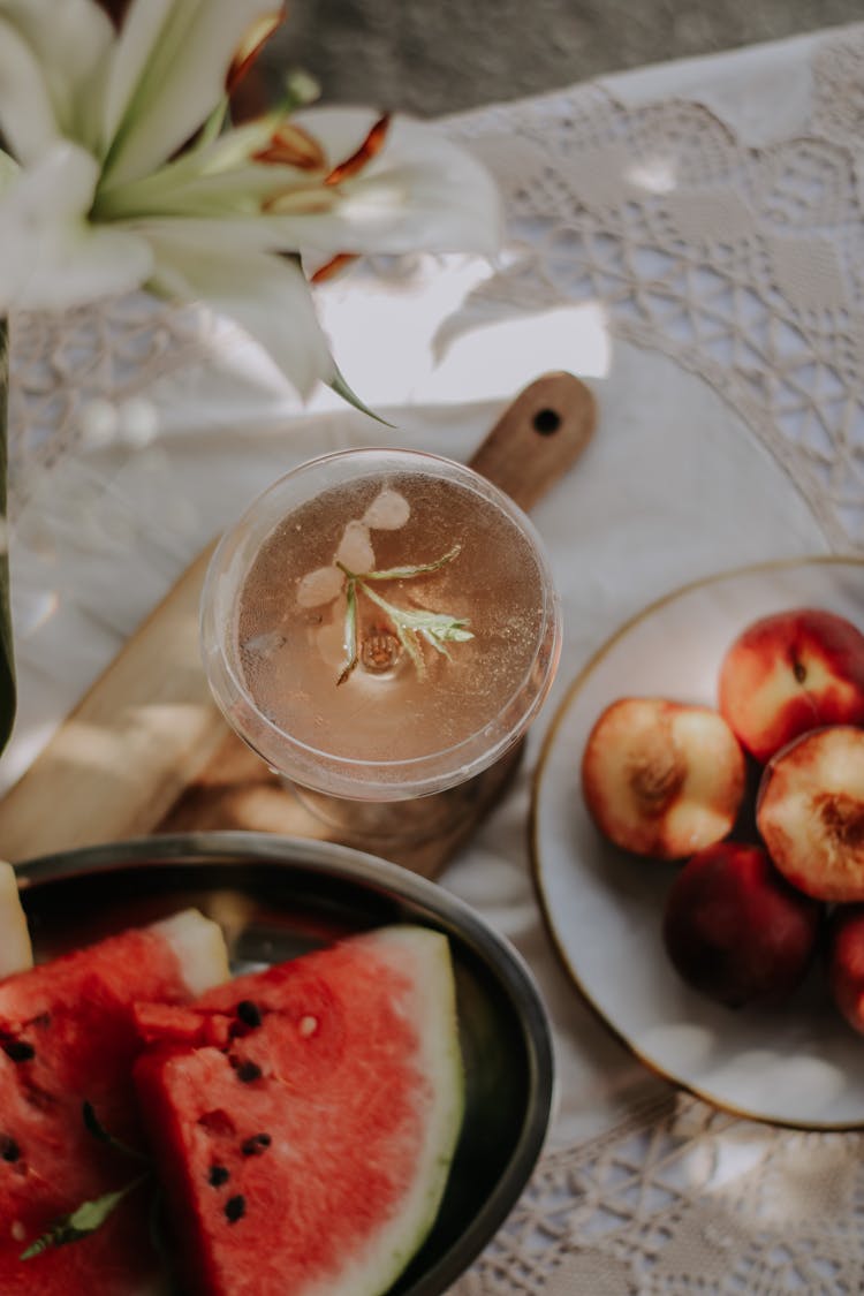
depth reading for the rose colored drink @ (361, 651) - 55 centimeters
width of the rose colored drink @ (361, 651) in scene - 10 centimeters
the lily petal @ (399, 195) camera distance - 42 centimeters
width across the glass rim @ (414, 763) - 10 centimeters
